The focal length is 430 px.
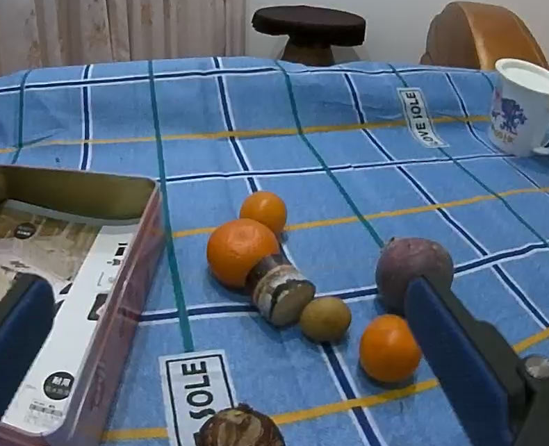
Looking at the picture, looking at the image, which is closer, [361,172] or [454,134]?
[361,172]

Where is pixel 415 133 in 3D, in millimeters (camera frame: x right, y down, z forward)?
(172, -103, 484)

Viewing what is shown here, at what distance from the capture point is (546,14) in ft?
6.51

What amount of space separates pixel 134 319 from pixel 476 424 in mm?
201

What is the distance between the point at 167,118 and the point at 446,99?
1.142ft

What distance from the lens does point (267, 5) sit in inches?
94.18

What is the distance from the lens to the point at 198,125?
0.44 meters

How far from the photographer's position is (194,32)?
1.97m

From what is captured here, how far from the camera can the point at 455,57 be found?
147.4 centimetres

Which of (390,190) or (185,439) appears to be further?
(390,190)

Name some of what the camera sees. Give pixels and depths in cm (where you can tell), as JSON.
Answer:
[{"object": "white mug", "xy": [522, 115], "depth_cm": 42.7}, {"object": "small tan fruit", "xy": [324, 318], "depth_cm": 23.5}, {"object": "blue checked tablecloth", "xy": [310, 126], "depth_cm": 46.5}, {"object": "dark brown fruit", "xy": [240, 442], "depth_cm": 16.9}, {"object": "large purple fruit", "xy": [413, 271]}, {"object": "open pink tin", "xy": [129, 306], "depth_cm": 22.3}]

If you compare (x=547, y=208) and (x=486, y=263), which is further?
(x=547, y=208)

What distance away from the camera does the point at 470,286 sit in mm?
282

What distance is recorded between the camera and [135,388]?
0.21 metres

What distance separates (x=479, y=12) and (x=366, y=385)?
1.54m

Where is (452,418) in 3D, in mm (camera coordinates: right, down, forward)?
(97, 108, 199)

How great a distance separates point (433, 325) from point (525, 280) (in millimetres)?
242

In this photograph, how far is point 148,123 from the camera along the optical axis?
1.414ft
